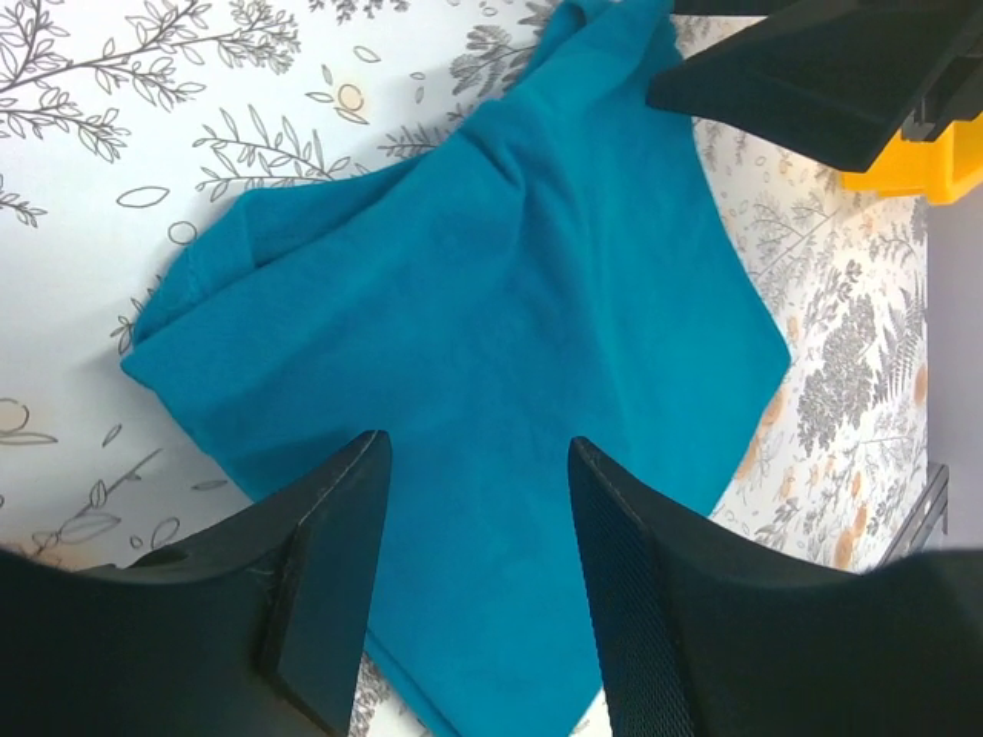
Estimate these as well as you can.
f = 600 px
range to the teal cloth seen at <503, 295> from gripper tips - 5.8 cm
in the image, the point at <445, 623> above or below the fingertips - below
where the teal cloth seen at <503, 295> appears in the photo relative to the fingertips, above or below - above
